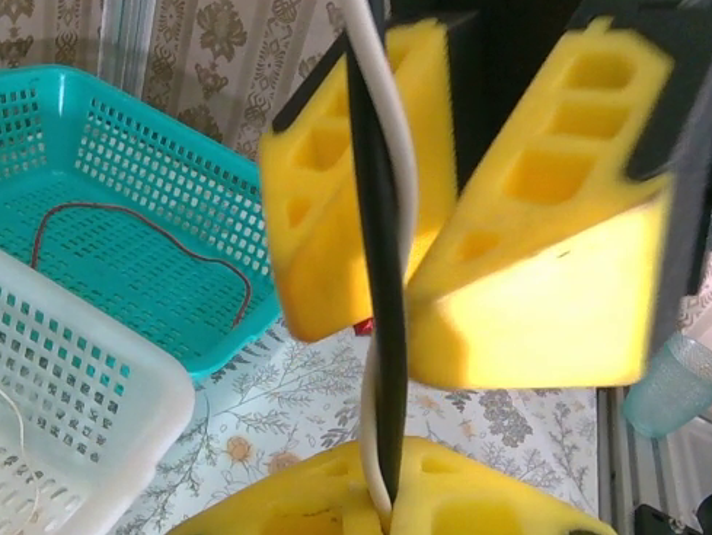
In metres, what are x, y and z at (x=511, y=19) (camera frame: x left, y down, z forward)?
(-0.034, -0.053, 0.120)

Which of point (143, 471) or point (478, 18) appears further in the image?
point (143, 471)

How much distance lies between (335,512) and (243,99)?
2.280 ft

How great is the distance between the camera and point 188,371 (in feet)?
1.094

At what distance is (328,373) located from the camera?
1.706 feet

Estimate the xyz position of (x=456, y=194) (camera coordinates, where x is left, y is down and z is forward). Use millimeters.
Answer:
(-23, -16, 127)

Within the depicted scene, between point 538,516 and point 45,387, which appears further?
point 45,387

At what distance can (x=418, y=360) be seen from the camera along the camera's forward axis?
7.5cm

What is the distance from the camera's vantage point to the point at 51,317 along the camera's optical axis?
1.107ft

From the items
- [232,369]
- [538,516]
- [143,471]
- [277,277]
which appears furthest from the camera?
[232,369]

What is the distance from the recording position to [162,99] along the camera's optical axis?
0.752 metres

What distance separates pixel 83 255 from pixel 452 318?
52.2 centimetres

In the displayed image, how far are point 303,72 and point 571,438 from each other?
49.9 cm

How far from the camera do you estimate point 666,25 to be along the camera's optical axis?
3.49 inches

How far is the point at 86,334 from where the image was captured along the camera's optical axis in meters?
0.334

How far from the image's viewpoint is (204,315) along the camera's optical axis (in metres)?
0.516

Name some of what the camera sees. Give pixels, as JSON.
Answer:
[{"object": "black cable", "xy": [377, 190]}, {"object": "white cable", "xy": [406, 175]}]
